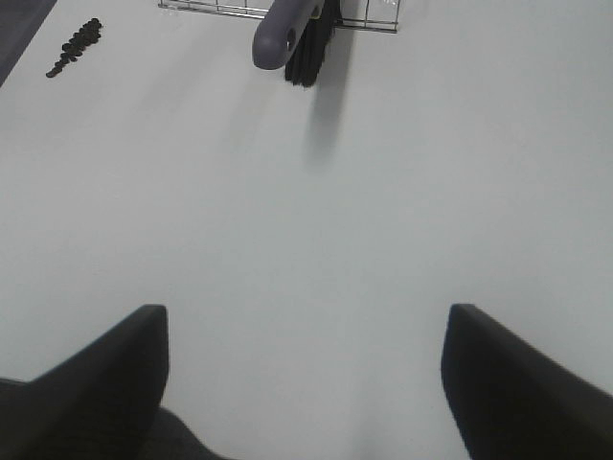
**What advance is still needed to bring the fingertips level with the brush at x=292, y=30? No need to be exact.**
Estimated 30cm.

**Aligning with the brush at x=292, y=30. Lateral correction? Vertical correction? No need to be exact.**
Approximately 0cm to the left and 7cm up.

